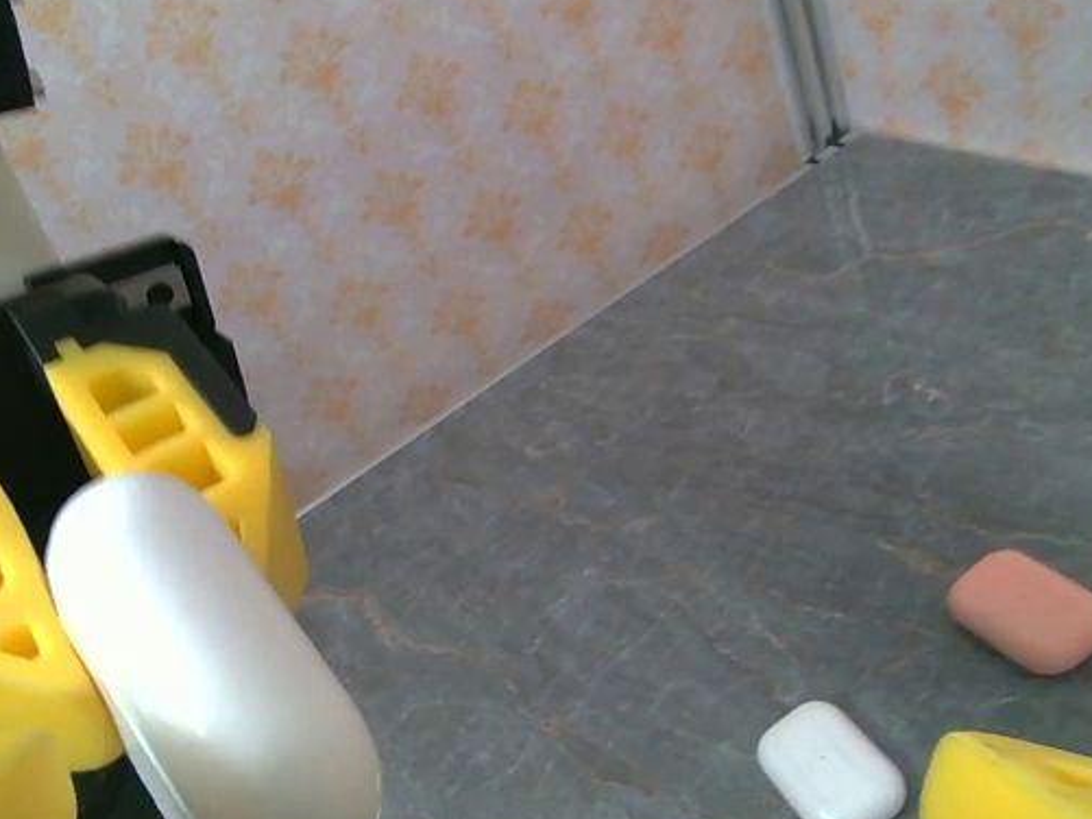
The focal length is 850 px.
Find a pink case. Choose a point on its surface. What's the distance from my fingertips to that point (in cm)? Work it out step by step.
Where the fingertips would meet: at (498, 772), depth ~ 9.3 cm
Pink case: at (1029, 610), depth ~ 36.9 cm
Ahead = object depth - fingertip depth = 36.9 - 9.3 = 27.6 cm
Right of the fingertips ~ 23.4 cm
Down from the fingertips ~ 3.4 cm
Total distance = sqrt(ahead**2 + right**2 + down**2) = sqrt(27.6**2 + 23.4**2 + 3.4**2) = 36.3 cm
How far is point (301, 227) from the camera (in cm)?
70.7
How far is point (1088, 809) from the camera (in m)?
0.07
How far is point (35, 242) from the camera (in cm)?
17.5
